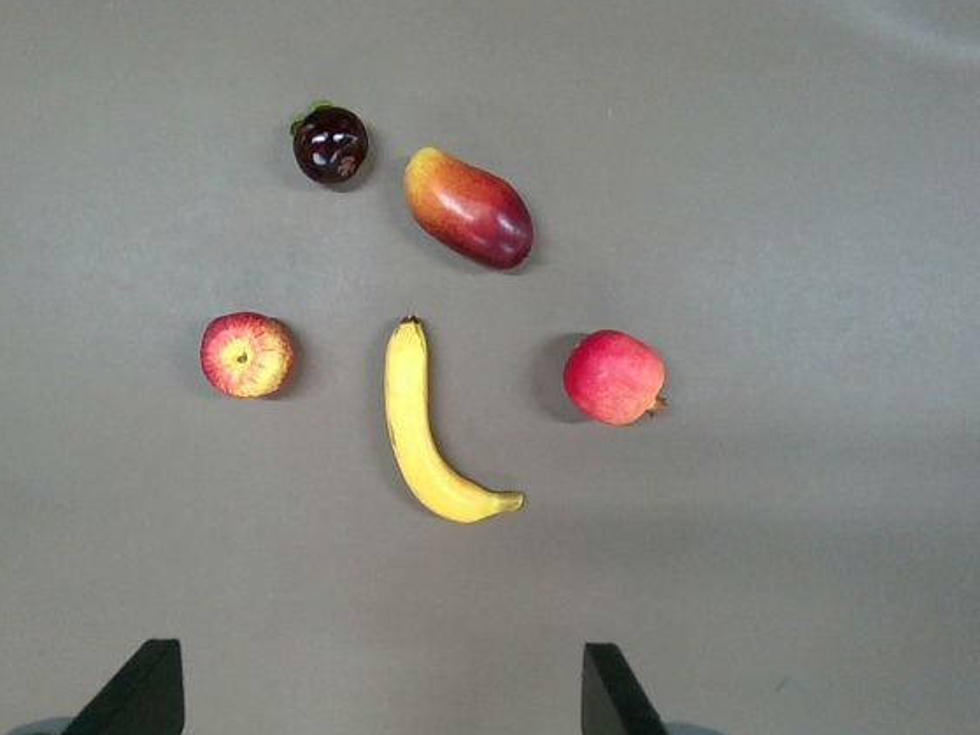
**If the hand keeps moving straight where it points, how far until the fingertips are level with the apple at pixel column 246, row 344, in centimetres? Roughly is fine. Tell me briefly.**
The apple at pixel column 246, row 344: 38 centimetres.

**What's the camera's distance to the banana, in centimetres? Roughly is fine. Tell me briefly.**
Roughly 58 centimetres from the viewpoint.

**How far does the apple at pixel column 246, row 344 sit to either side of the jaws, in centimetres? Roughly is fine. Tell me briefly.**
13 centimetres to the left, roughly.

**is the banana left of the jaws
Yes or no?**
No.

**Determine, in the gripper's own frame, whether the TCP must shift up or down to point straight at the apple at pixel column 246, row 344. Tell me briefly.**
Go up.

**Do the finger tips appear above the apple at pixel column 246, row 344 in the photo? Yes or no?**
No.

